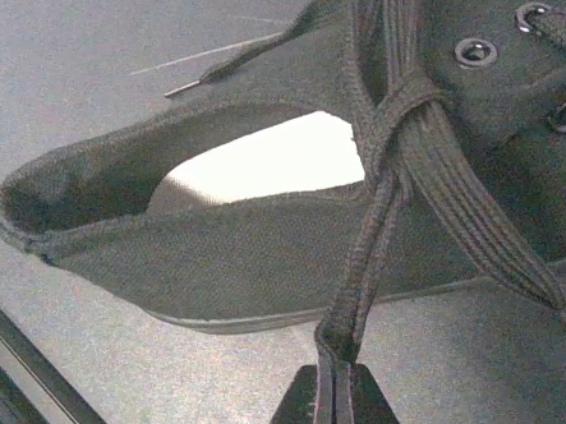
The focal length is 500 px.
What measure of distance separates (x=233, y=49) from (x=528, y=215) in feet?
0.436

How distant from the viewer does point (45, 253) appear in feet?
0.421

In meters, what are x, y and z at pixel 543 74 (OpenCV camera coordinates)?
(0.054, -0.028, 0.099)

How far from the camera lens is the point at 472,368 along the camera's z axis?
0.455 feet

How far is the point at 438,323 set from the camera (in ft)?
0.476

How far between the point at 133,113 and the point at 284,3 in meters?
0.076

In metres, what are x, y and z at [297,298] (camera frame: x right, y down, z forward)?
(0.004, 0.022, 0.129)

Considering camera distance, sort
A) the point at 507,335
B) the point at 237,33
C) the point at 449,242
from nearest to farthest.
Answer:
the point at 449,242, the point at 507,335, the point at 237,33

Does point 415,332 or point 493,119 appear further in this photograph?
point 415,332

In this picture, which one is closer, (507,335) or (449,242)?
(449,242)

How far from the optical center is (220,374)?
16.9 cm

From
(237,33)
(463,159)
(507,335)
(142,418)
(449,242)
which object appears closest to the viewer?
(463,159)

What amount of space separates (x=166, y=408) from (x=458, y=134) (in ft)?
0.442

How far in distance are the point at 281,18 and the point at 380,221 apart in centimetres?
12.6

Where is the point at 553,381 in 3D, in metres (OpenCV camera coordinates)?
(0.074, 0.046, 0.130)

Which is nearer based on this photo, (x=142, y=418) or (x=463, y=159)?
(x=463, y=159)

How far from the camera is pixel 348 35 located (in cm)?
10.9

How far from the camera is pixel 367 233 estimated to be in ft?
0.316

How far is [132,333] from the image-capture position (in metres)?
0.187

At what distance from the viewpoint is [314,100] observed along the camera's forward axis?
0.377 feet

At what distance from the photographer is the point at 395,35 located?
100mm

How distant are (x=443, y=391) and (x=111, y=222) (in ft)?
0.335

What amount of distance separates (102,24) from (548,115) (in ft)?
0.652
